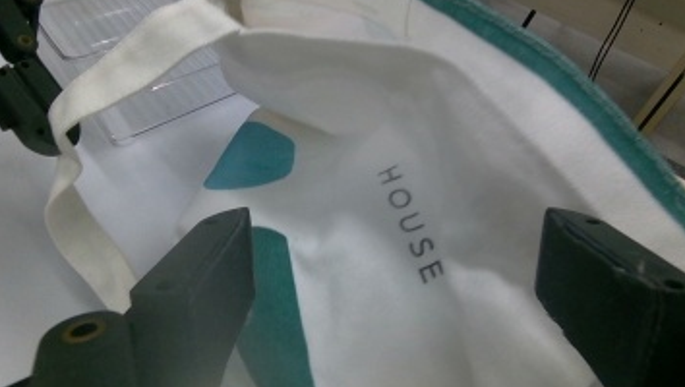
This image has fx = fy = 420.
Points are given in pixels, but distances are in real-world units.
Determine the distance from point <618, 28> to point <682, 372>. about 1355 mm
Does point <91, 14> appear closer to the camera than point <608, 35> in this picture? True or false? true
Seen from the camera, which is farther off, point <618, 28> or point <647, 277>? point <618, 28>
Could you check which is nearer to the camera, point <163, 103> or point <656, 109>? point <163, 103>
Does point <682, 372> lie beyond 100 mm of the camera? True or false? false
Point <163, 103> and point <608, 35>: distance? about 1248 mm
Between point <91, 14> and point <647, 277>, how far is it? about 539 mm
